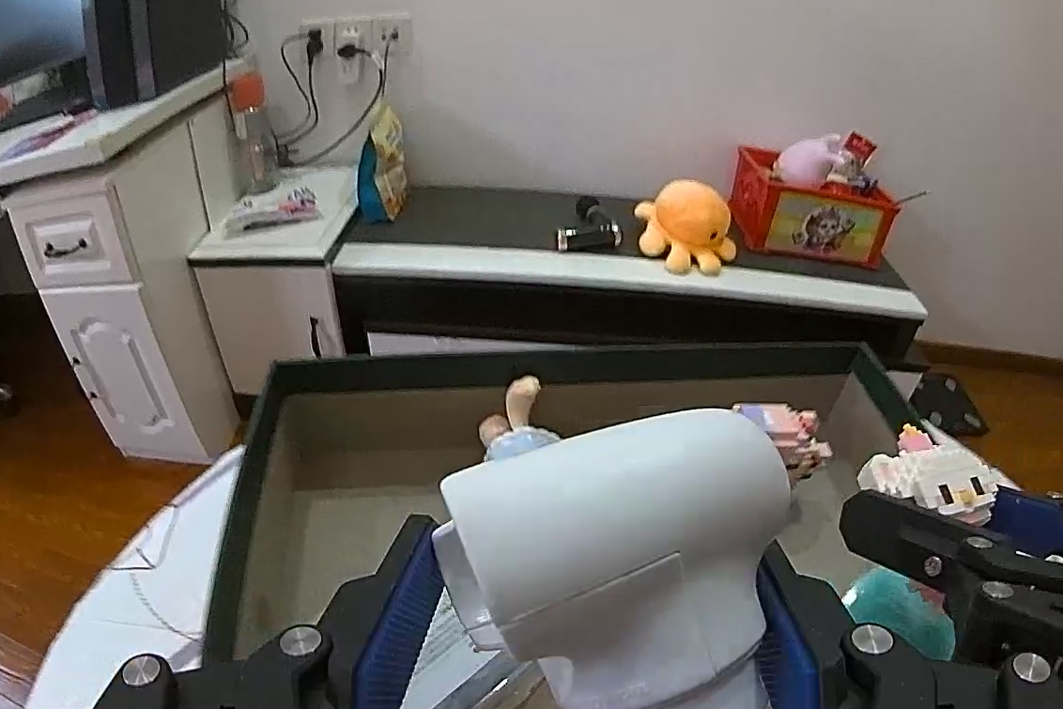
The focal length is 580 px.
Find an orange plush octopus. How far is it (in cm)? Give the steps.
Pixel: (685, 218)
Endpoints: (679, 179), (690, 269)
Size in the image = √((690 − 679)² + (269 − 179)²) = 91 px
Actual size ≈ 16.8 cm
Distance from the camera = focal length × actual size / size in the image = 580 × 16.8 / 91 = 107.1 cm
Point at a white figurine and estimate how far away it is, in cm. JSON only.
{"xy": [950, 481], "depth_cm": 14.2}
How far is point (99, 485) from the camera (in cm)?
95.4
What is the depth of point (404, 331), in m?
1.043
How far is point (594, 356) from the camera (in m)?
0.245
